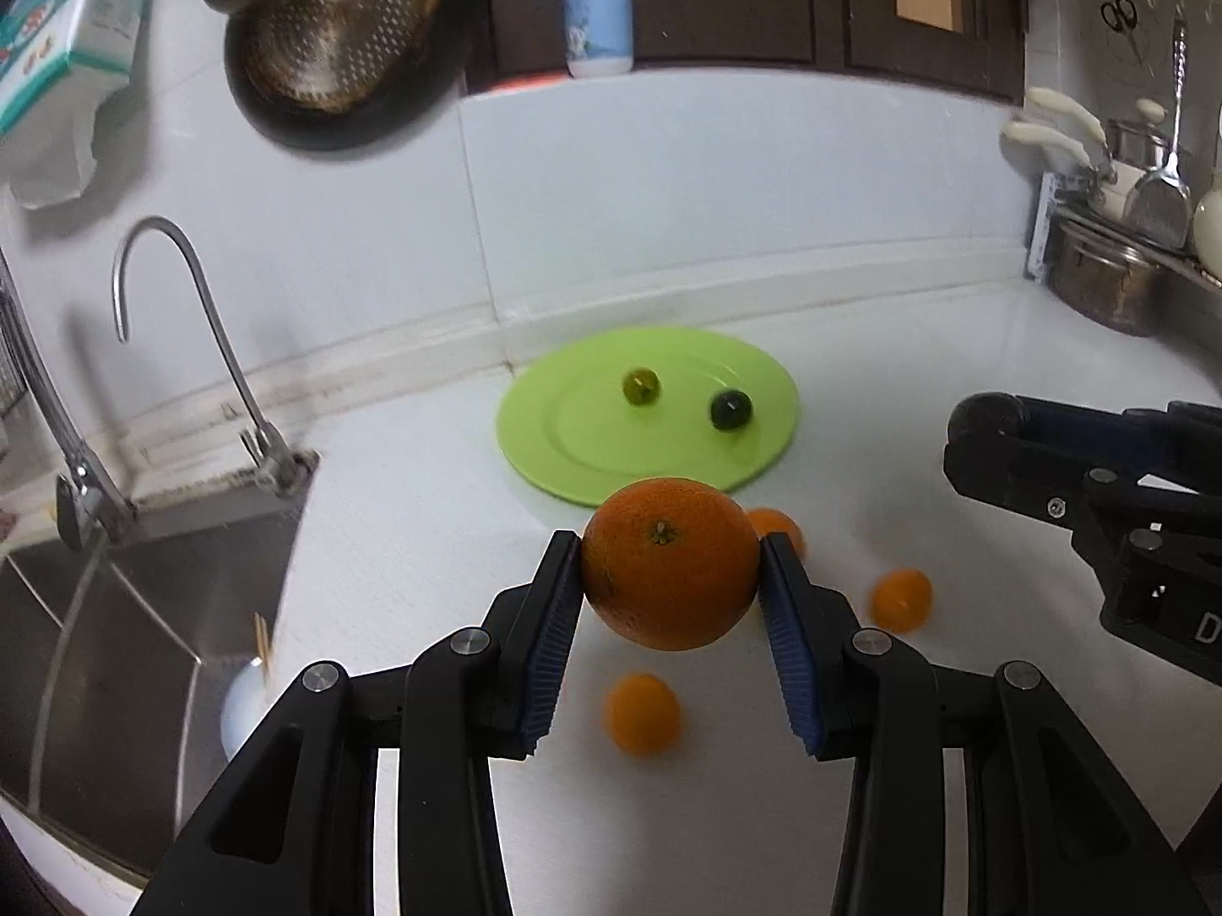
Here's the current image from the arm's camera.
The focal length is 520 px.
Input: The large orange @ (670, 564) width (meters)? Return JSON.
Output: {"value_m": 0.038}
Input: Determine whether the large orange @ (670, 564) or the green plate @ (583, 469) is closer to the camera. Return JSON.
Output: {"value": "large orange"}
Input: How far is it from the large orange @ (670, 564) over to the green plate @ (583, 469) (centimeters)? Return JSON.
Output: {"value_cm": 23.9}
